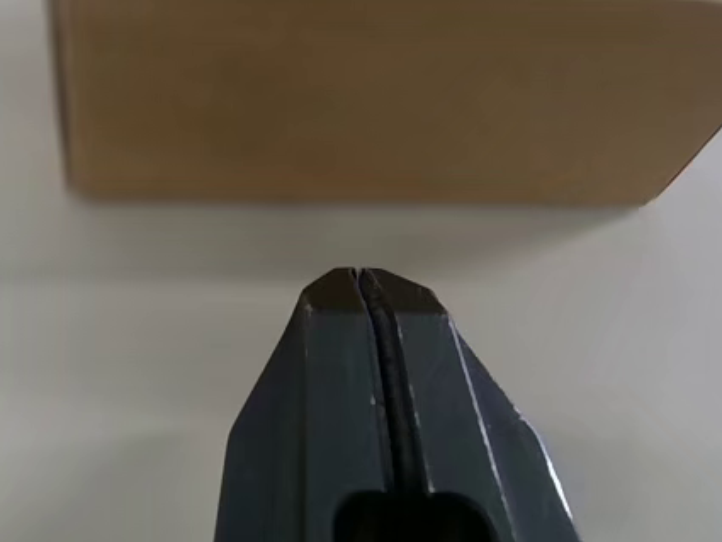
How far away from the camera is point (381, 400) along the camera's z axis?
6.4 centimetres

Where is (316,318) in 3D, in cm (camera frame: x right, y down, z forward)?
(-0.5, 0.5, 7.2)

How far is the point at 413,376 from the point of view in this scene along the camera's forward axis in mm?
66

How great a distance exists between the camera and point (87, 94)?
0.377ft

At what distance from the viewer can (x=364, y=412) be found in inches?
2.44

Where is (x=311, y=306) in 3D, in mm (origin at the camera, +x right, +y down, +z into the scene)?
(-6, 4, 74)

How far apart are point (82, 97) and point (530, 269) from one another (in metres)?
0.102

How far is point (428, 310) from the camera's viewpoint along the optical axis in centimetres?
7.5

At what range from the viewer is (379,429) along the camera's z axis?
61mm

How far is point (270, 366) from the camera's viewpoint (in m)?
0.070

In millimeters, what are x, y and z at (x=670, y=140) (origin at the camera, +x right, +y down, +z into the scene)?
(71, -30, 159)

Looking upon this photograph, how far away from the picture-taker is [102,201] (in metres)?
0.136

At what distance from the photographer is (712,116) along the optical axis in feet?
0.512
